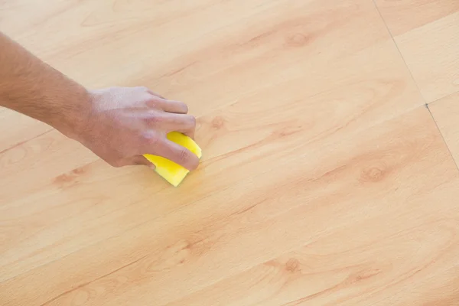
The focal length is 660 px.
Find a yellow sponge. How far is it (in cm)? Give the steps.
Location: (170, 165)
Endpoints: (163, 177), (189, 137)
Apparent span = sqrt((189 - 163)^2 + (177 - 137)^2) = 48 px
True span: about 6.8 cm
Distance from the camera = focal length * true span / apparent span = 660 * 6.8 / 48 = 93.5 cm
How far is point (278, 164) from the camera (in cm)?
96.2
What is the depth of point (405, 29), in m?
0.992
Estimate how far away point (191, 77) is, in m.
1.006
